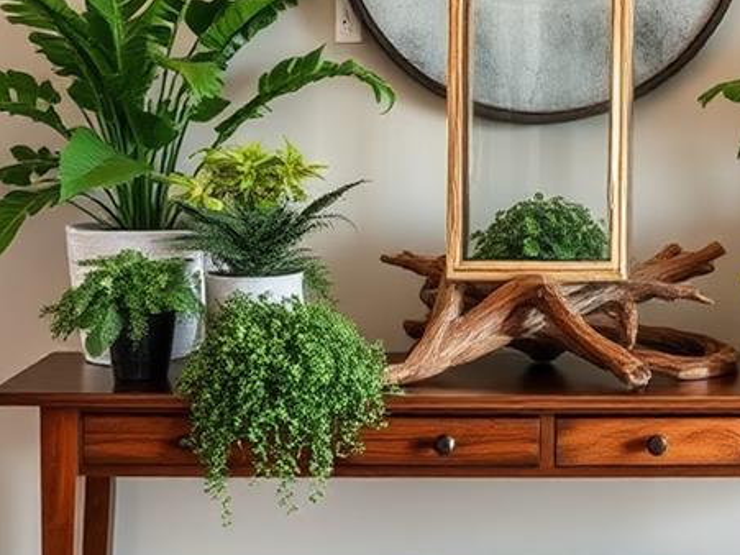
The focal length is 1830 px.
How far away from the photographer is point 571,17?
10.2ft

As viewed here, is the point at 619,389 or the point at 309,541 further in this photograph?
the point at 309,541

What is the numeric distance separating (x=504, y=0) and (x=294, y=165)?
45cm

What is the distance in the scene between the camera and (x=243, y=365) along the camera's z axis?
2814 mm

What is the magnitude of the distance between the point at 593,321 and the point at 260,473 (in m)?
0.64

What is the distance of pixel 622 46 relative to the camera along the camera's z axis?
3085mm

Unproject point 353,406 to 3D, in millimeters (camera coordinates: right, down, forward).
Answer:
(-25, 199, 2839)

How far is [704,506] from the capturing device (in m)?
3.41

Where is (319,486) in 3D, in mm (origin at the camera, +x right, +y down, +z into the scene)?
(-84, 346, 3041)

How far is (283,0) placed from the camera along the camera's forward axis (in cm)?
331

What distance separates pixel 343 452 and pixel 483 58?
73 centimetres

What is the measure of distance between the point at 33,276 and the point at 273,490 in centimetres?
60

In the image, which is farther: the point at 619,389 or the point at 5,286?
the point at 5,286

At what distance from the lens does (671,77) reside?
3.33 meters

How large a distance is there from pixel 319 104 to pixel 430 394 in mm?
739

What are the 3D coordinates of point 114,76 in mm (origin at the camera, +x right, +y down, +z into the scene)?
(-427, -336, 3125)

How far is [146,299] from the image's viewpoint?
115 inches

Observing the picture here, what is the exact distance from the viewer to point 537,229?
3069 millimetres

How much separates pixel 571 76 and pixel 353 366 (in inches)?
27.0

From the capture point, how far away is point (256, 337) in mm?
2827
